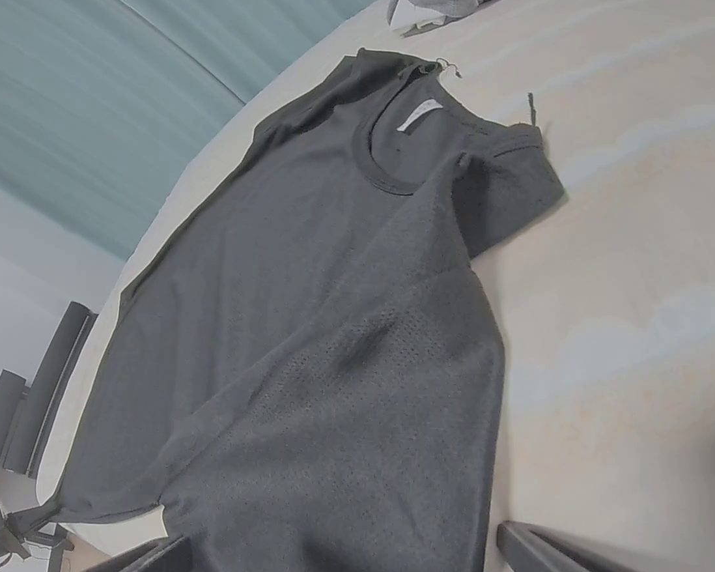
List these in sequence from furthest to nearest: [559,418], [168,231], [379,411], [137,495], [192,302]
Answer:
[168,231]
[192,302]
[137,495]
[379,411]
[559,418]

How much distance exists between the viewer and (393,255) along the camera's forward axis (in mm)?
125

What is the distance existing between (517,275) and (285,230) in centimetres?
16.9

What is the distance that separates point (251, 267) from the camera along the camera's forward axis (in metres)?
0.242

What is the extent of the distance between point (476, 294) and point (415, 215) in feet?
0.127

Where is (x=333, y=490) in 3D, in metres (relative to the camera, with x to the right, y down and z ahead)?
(-0.007, 0.064, 0.094)

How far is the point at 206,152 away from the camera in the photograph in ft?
3.637

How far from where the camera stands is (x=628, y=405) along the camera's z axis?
0.067m

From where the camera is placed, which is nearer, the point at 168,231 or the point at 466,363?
the point at 466,363

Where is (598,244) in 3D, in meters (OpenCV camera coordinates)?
(0.078, -0.017, 0.099)

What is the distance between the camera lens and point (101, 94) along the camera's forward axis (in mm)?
1375

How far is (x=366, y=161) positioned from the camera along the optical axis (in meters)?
0.221

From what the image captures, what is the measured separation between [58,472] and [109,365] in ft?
0.822

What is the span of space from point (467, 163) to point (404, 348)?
0.275 ft

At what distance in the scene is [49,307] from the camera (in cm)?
178.5

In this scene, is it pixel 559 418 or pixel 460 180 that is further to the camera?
pixel 460 180

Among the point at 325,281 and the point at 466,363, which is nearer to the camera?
the point at 466,363

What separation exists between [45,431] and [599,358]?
2.462 metres

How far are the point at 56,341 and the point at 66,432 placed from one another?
1.824m

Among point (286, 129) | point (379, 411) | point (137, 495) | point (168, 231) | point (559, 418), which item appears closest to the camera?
point (559, 418)

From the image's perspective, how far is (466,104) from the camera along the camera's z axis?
0.202m

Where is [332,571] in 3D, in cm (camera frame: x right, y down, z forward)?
(-0.7, 9.0, 8.2)

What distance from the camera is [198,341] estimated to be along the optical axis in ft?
0.766
